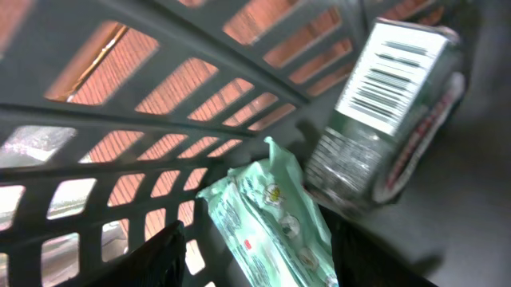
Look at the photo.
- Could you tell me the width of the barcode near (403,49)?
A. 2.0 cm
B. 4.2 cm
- A
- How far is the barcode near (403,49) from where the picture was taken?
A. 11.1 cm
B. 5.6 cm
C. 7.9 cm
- C
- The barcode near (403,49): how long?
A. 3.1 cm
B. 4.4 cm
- A
